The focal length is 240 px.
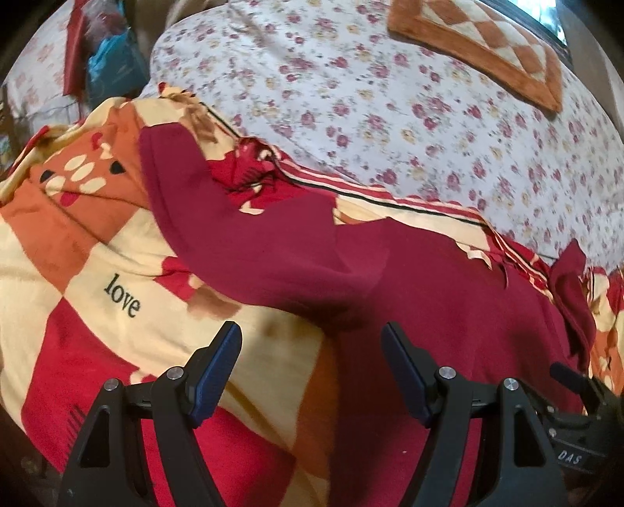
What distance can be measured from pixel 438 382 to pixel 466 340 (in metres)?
0.144

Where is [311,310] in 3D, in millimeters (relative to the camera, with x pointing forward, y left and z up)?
(183, 1, -38)

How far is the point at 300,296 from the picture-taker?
185 mm

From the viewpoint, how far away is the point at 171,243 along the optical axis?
0.721 ft

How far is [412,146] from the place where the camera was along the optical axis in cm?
33.3

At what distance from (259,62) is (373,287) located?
0.458 m

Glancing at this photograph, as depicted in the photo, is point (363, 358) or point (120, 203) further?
point (120, 203)

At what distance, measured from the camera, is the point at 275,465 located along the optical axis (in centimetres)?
10.8

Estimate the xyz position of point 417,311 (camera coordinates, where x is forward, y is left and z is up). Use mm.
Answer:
(199, -95, -45)

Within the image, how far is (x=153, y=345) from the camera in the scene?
0.507 ft

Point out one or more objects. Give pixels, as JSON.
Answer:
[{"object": "orange checked mat", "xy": [488, 51]}]

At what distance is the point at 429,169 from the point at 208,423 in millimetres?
424

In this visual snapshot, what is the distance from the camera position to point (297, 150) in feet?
1.211

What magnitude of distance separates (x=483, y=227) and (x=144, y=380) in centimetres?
49.4

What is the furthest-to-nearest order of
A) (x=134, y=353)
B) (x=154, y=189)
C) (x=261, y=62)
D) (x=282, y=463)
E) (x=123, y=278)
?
(x=261, y=62) > (x=154, y=189) > (x=123, y=278) > (x=134, y=353) > (x=282, y=463)

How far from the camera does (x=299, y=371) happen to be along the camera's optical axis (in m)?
0.161

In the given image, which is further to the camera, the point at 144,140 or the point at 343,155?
the point at 343,155

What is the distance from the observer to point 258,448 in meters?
0.114
